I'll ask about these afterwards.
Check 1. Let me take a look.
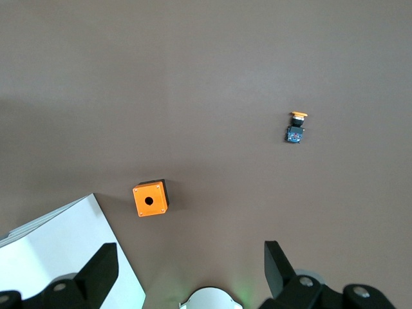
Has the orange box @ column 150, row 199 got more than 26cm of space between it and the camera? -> yes
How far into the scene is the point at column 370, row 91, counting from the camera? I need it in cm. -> 63.6cm
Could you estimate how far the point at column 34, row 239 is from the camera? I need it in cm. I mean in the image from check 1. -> 44.9cm
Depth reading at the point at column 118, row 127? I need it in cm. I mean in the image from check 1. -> 67.6cm
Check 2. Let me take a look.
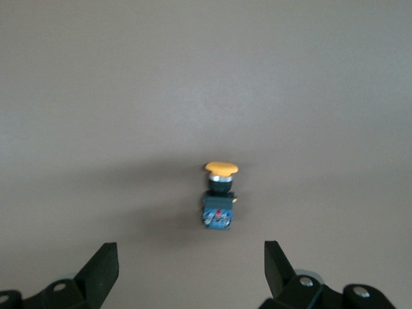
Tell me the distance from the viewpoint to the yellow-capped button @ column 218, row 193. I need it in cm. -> 30.2cm
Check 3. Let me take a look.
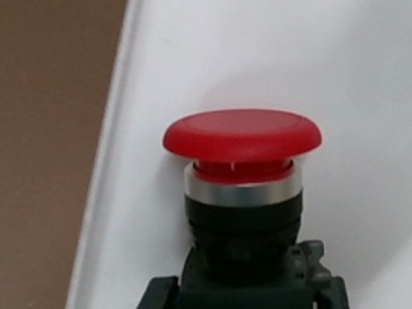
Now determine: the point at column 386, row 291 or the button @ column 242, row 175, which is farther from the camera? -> the point at column 386, row 291
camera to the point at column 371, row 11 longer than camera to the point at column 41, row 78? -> no
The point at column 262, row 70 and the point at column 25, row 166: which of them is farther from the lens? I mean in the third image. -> the point at column 25, row 166
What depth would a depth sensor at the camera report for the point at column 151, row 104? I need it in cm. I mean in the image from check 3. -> 15.7cm
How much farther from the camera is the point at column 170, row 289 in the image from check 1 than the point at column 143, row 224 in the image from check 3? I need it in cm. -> 58.1cm
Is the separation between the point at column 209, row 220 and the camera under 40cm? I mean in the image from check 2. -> yes
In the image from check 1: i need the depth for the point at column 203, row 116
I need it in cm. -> 66.3cm
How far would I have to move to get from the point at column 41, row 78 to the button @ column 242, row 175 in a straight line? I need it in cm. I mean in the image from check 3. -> 21.3cm
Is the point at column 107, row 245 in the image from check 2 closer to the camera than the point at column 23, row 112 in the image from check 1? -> yes
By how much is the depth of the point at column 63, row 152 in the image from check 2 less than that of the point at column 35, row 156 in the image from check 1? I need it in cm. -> 38.9cm
